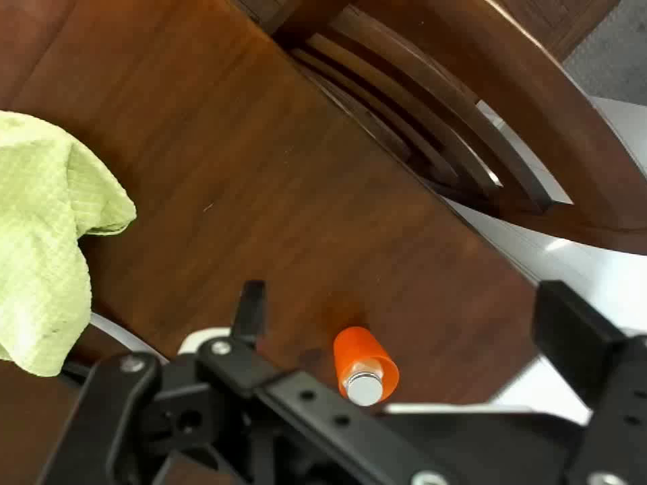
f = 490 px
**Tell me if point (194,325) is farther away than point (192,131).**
yes

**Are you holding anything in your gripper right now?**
No, my gripper is open and doesn't appear to be holding anything.

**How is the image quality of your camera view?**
The view is reasonably clear but a little soft, with some bright, washed-out white areas on the right.

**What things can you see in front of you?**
Wooden table, wooden chair, light green cloth, orange cup with a silver-topped item inside, partly hidden white object

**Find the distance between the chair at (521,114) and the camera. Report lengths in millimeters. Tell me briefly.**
Roughly 454 mm from the viewpoint.

